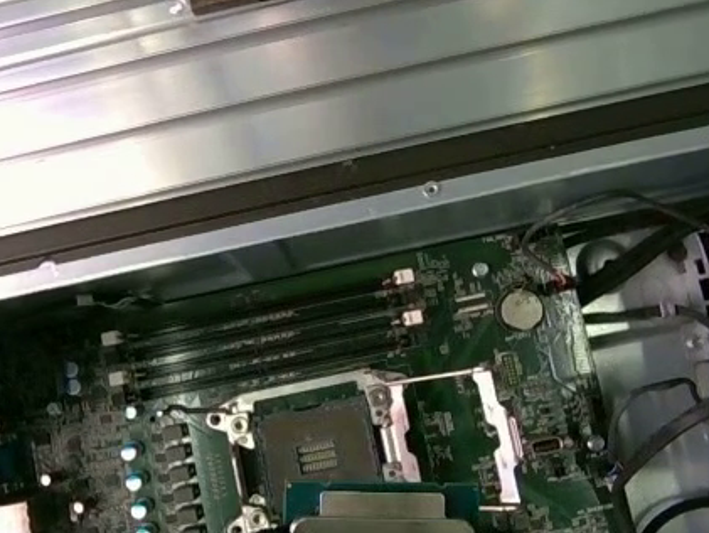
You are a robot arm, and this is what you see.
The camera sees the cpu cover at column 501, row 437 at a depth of 29.2 cm.
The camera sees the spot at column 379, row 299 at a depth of 33.6 cm.
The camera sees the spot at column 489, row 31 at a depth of 38.6 cm.
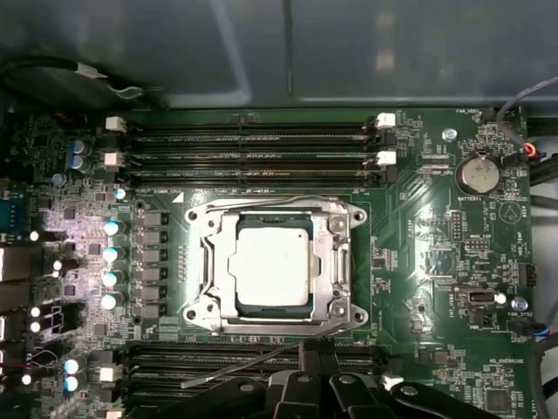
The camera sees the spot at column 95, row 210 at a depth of 20.3 cm.
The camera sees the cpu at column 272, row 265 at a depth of 18.8 cm.
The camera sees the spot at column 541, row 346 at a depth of 16.8 cm.
